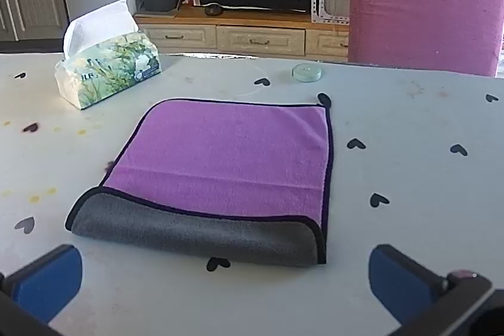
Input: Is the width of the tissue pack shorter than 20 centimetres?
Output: yes
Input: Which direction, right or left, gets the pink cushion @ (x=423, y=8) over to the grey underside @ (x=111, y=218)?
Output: left
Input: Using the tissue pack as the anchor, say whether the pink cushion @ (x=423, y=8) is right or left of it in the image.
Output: right
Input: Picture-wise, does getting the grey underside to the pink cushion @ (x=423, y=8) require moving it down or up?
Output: up
